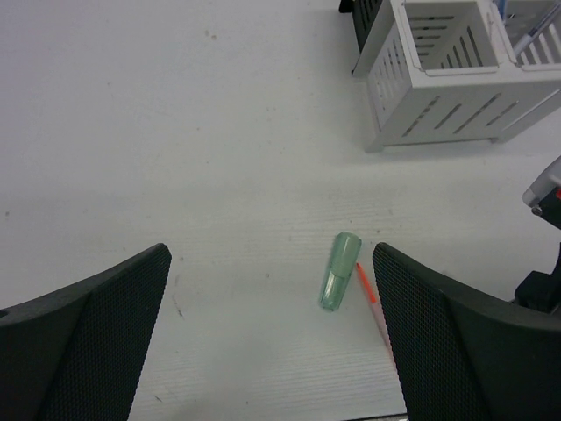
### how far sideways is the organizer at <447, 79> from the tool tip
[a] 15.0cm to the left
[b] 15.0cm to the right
[b] 15.0cm to the right

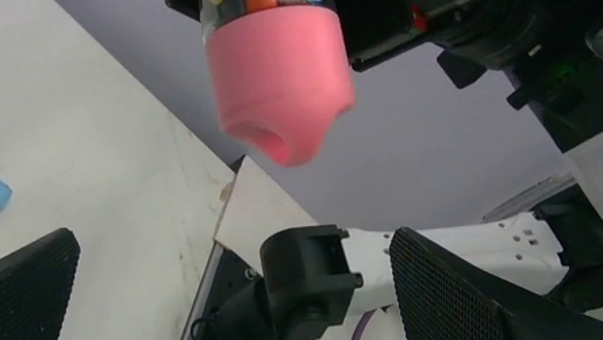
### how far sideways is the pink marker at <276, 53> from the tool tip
1.4cm to the right

